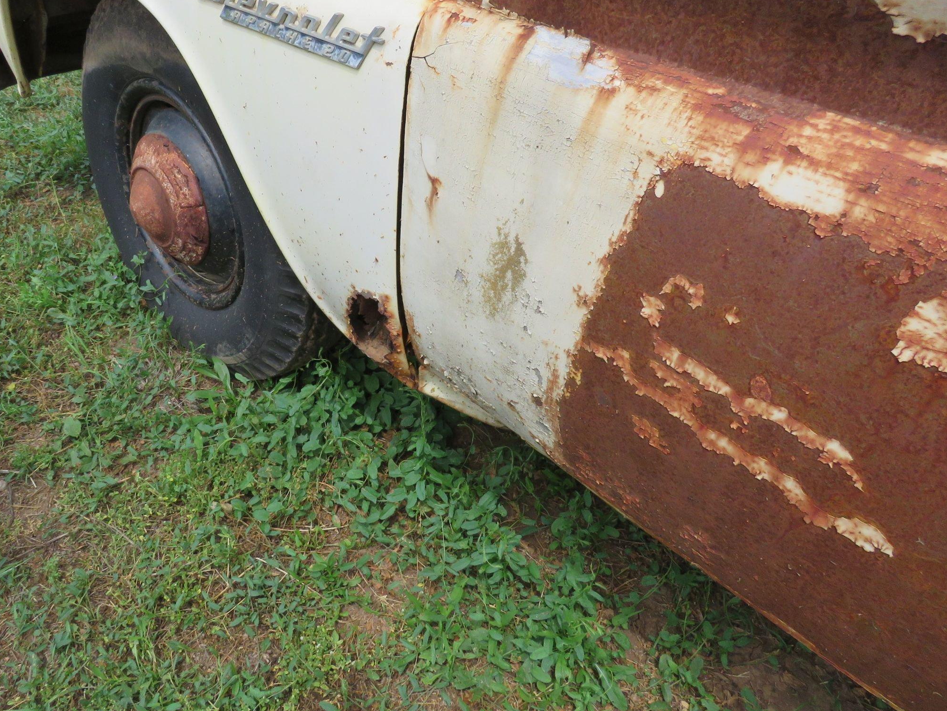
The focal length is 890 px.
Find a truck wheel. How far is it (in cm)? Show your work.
Location: (186, 202)
Edge pixels: (97, 10), (271, 373)
Size in pixels = √((271 - 97)² + (373 - 10)²) = 403 px
Real size ≈ 83.5 cm
Distance = focal length × real size / size in pixels = 890 × 83.5 / 403 = 184.4 cm
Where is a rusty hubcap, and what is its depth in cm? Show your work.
Location: (168, 200)
Edge pixels: (144, 135), (192, 265)
Size in pixels = √((192 - 144)² + (265 - 135)²) = 139 px
Real size ≈ 28.3 cm
Distance = focal length × real size / size in pixels = 890 × 28.3 / 139 = 181.2 cm
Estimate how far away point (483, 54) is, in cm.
113.5
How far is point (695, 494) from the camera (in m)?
1.072
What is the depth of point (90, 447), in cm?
192.4
